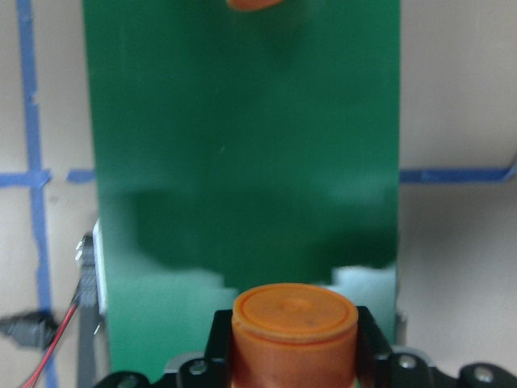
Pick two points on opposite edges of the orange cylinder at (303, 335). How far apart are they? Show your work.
Physical size ≈ 4.4 cm
Edges: (233, 335), (356, 335)
Size in the image = 356 − 233 = 123 px
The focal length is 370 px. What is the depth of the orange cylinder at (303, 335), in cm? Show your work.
Depth = focal length × physical size ÷ size in the image = 370 × 4.4 ÷ 123 = 13.2 cm
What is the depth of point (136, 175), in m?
0.182
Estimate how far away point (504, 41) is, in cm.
24.6
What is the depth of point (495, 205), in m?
0.260
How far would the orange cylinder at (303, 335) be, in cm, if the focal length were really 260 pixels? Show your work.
Depth = focal length × physical size ÷ size in the image = 260 × 4.4 ÷ 123 = 9.3 cm
